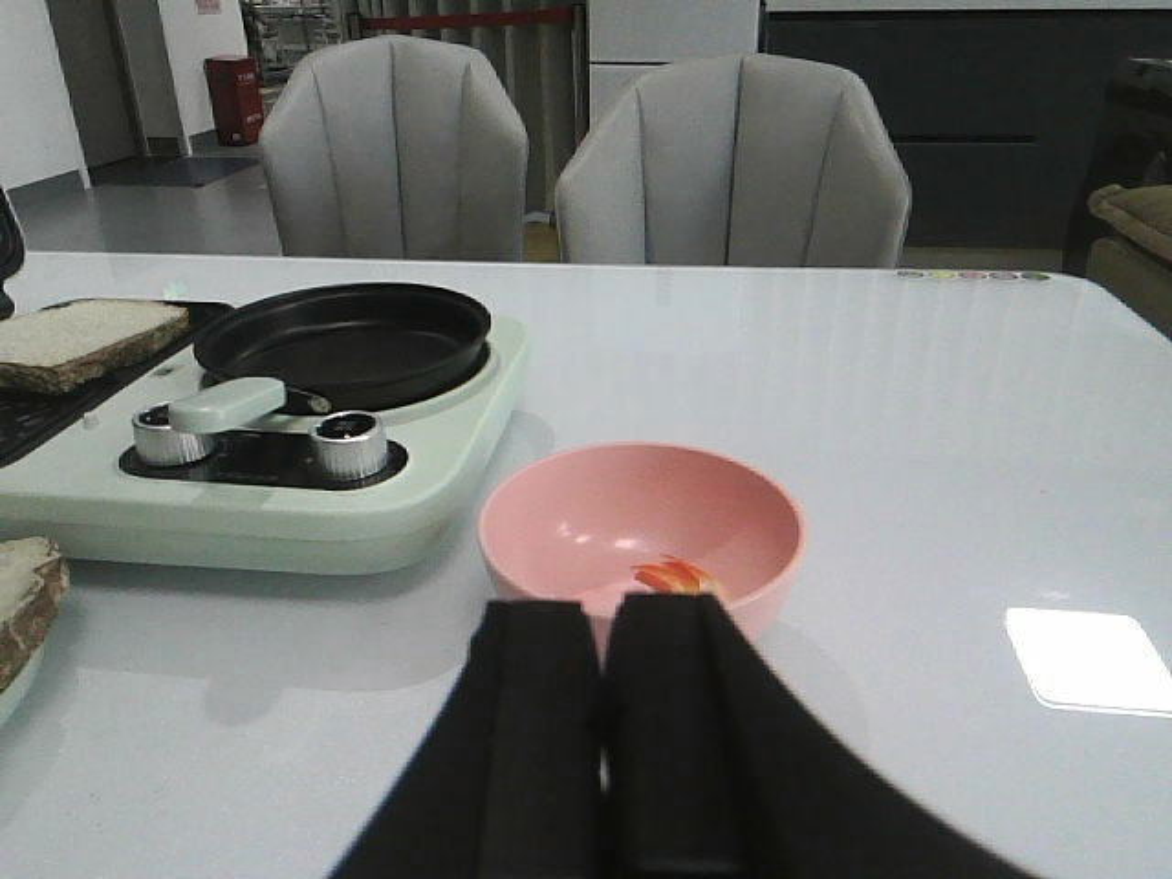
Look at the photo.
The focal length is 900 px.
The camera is 10.0 inches above the work surface.
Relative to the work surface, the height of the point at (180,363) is 2.3 inches.
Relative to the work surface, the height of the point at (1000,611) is 0.0 inches.
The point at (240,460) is 2.4 inches above the work surface.
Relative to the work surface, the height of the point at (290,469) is 2.4 inches.
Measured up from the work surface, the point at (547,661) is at 7.4 inches.
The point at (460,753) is 7.6 inches above the work surface.
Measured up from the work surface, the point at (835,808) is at 7.7 inches.
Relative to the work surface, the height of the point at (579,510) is 1.4 inches.
